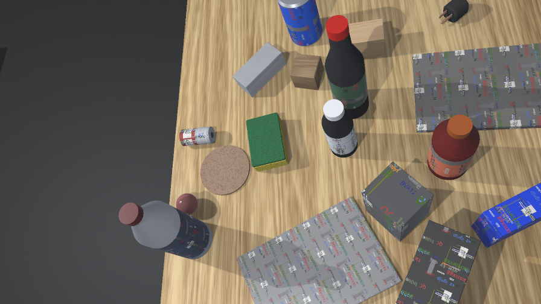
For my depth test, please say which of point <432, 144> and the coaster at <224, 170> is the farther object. The coaster at <224, 170>.
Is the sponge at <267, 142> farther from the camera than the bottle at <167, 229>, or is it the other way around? The sponge.
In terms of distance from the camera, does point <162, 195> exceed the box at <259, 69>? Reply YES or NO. YES.
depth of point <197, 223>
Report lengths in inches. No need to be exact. 27 inches.
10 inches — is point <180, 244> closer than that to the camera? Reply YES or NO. NO.
